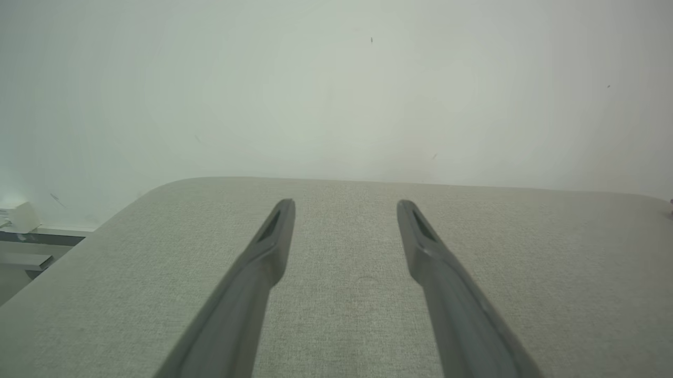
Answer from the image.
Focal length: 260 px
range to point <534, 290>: 250 millimeters
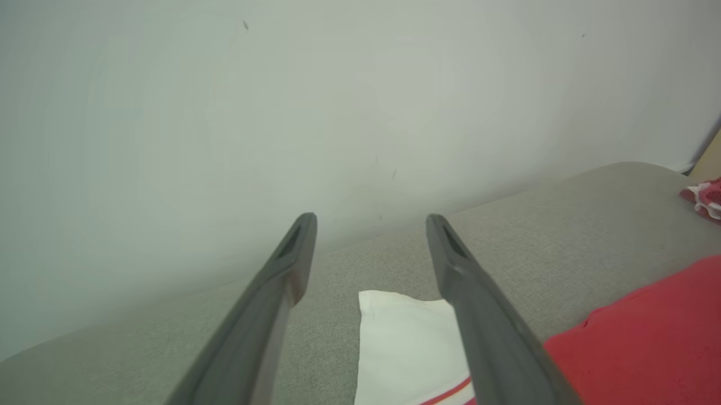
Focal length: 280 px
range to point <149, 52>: 296 millimeters
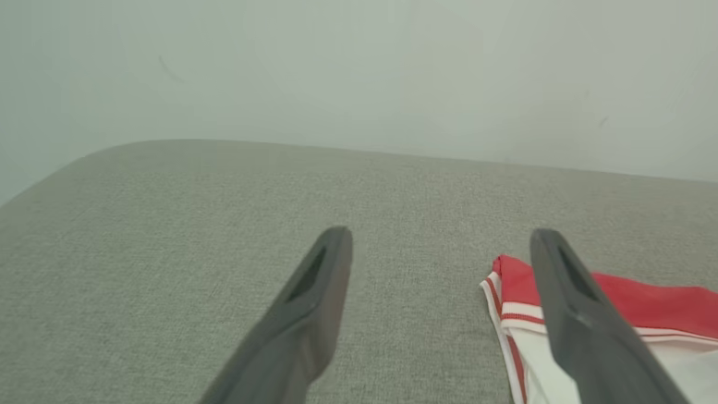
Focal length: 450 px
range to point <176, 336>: 244 millimeters
